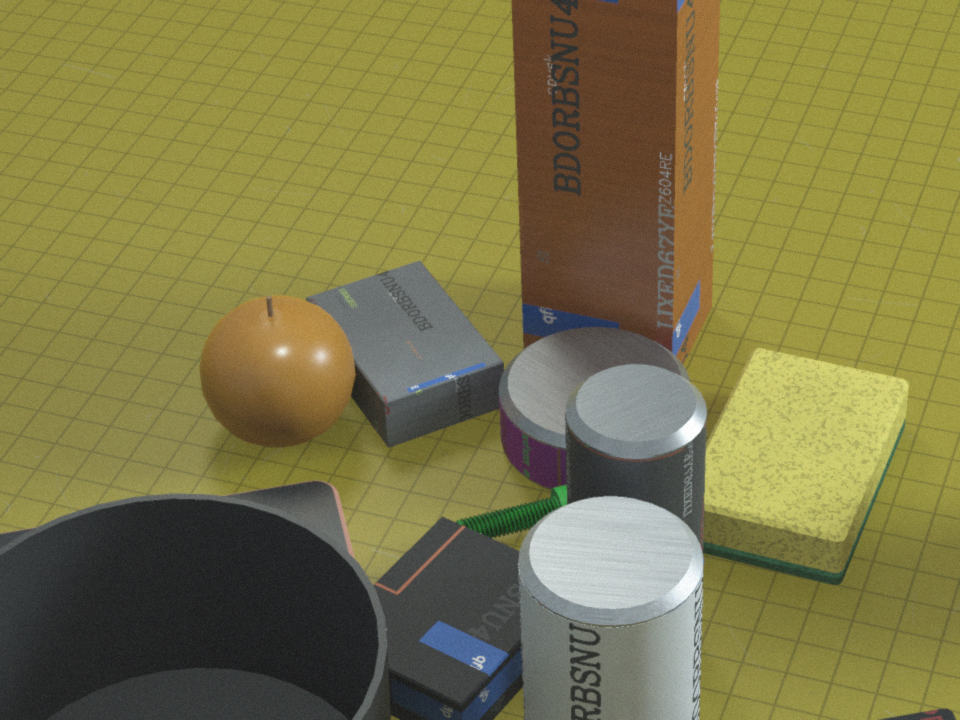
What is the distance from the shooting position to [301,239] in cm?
123.6

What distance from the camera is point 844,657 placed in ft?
3.275

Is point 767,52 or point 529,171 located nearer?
point 529,171

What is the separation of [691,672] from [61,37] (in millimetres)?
665

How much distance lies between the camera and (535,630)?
87.5cm

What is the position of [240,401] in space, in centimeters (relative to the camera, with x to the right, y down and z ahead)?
(-10.5, 1.8, 107.5)

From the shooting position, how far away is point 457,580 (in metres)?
1.002

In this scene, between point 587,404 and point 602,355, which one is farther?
point 602,355

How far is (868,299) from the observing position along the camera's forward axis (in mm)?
1180

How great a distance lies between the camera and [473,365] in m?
1.109

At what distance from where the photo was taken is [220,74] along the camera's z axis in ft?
4.459

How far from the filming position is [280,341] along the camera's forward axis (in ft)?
3.523

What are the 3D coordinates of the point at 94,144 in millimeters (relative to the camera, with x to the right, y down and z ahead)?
(-205, -115, 1310)

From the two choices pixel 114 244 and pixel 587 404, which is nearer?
pixel 587 404

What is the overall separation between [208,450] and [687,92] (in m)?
0.270

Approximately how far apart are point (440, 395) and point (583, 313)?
0.254 ft

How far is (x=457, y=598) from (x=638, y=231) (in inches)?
7.65
